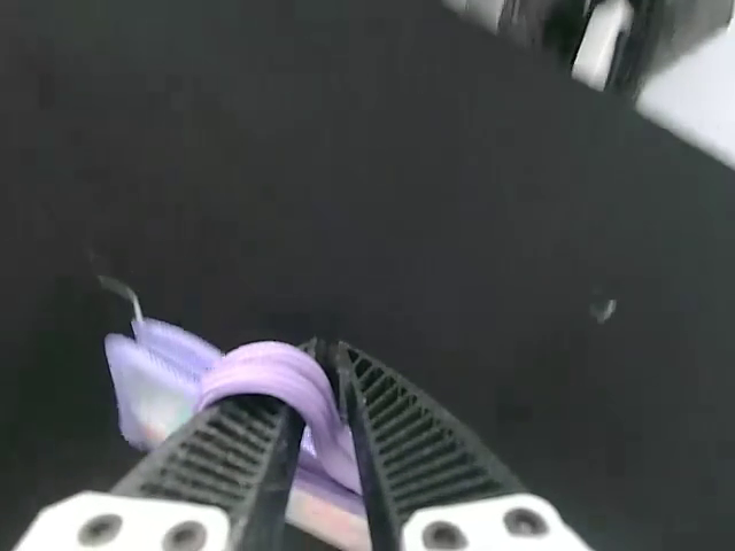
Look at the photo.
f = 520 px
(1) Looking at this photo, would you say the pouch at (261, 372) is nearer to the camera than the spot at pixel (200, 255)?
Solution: Yes
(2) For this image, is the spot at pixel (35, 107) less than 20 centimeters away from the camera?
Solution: No
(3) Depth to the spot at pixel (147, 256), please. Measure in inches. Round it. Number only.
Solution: 11
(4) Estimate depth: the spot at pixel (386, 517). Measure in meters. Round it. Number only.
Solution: 0.08
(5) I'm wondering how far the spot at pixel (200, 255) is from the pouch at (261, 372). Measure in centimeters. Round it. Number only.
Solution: 20
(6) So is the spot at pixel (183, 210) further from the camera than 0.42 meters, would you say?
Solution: No
